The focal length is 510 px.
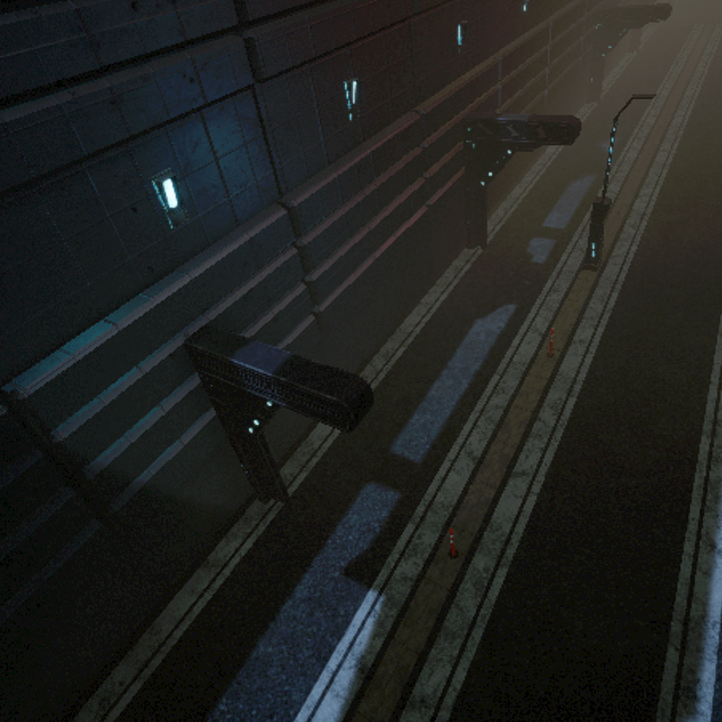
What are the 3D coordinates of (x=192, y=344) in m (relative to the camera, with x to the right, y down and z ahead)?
(-2.94, -0.32, 9.06)

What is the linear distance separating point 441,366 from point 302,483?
513 cm

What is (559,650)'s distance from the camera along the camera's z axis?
363 inches

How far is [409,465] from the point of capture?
12490 millimetres

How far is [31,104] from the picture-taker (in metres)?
6.21

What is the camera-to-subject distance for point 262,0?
8.41 metres

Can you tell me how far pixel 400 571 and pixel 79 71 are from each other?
10.1m

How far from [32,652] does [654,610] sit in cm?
1057

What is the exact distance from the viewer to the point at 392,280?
15.5m

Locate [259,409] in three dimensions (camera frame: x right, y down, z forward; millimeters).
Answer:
(-1874, 873, 9700)

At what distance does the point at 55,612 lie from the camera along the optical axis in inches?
342

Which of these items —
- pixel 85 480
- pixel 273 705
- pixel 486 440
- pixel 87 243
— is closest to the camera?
pixel 87 243

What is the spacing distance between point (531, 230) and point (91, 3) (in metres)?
16.7

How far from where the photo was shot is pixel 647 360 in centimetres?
1374

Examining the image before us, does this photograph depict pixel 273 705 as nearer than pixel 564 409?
Yes

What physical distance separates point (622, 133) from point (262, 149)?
76.6 feet

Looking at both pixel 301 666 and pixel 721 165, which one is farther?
pixel 721 165

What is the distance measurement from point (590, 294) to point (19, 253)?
1519cm

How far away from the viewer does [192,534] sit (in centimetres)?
1122

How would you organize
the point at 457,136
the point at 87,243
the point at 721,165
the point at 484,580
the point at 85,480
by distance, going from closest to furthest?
1. the point at 87,243
2. the point at 85,480
3. the point at 484,580
4. the point at 457,136
5. the point at 721,165

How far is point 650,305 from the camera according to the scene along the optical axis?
50.2 ft

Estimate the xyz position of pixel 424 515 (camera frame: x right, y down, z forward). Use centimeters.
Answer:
(141, 334, 1149)

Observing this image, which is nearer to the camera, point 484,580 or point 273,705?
point 273,705
